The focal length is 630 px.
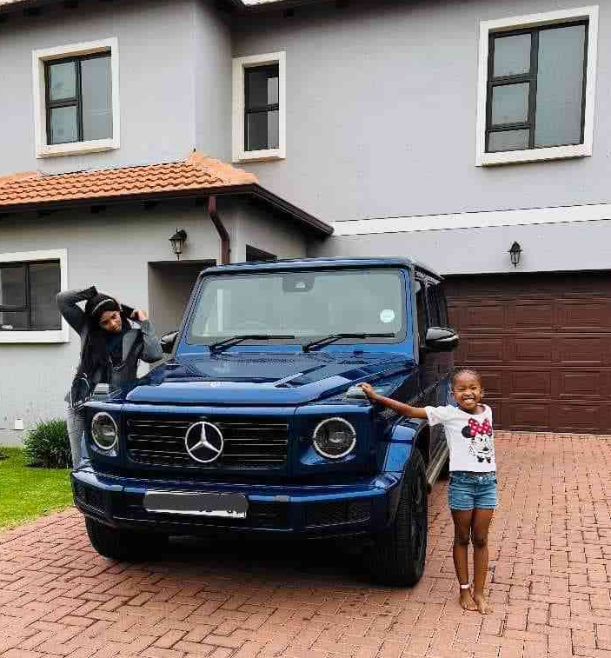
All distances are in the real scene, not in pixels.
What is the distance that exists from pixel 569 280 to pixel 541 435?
2.47m

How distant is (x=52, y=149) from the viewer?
11.1 m

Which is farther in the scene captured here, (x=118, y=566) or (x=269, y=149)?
(x=269, y=149)

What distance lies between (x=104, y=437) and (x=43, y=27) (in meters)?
10.2

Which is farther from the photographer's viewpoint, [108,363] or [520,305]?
[520,305]

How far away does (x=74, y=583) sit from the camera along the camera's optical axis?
409 centimetres

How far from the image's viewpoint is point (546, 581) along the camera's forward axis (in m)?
4.15

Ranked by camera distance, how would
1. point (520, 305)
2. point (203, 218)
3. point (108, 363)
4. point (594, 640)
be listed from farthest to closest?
point (520, 305)
point (203, 218)
point (108, 363)
point (594, 640)

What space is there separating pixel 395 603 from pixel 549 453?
5.64m

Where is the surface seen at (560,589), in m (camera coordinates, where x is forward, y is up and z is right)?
(4.02, -1.67, 1.63)

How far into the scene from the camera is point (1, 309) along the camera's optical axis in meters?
9.74

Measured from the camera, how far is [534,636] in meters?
3.34

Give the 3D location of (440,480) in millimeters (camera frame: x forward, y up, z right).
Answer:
(6946, -1666, 1482)

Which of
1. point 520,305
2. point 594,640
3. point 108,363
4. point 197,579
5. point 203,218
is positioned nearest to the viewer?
point 594,640

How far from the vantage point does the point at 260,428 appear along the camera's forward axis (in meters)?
3.36

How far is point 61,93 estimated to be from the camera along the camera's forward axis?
37.3 ft

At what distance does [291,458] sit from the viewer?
3322 millimetres

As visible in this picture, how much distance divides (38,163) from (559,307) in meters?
9.17

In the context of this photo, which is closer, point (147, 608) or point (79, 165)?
point (147, 608)

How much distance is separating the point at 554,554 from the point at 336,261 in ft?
8.93

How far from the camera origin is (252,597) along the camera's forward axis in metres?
3.83

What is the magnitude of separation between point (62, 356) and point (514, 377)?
7018 mm

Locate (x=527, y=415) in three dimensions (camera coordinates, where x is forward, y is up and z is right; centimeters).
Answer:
(1022, -139, 358)
